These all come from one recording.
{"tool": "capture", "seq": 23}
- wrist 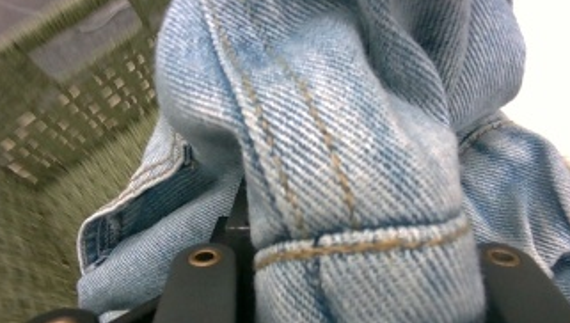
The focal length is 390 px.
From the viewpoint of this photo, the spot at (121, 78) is 12 in away.
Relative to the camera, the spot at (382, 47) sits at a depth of 3 in.
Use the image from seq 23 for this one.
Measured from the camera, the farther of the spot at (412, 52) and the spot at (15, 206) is the spot at (15, 206).
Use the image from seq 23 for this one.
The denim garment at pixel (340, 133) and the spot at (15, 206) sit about 12 in from each other.
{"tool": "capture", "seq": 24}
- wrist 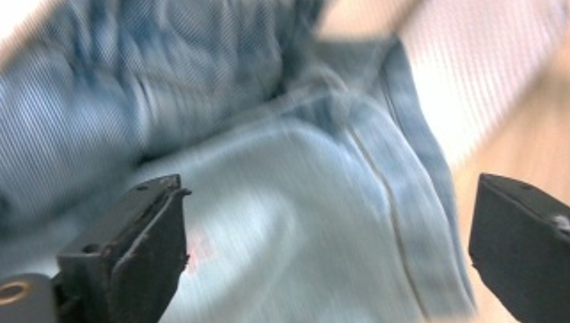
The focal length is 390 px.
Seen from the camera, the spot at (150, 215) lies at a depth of 3 in.
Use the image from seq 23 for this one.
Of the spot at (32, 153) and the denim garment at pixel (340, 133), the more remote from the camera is the spot at (32, 153).
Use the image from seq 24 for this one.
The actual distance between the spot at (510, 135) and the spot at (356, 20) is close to 5 in.
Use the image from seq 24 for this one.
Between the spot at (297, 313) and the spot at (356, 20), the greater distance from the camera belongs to the spot at (356, 20).
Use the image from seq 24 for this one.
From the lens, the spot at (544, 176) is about 8 in away.
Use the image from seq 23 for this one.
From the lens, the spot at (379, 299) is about 2 in away.
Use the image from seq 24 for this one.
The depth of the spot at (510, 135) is 9 in.
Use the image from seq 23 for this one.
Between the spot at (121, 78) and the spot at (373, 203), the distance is 11 in.
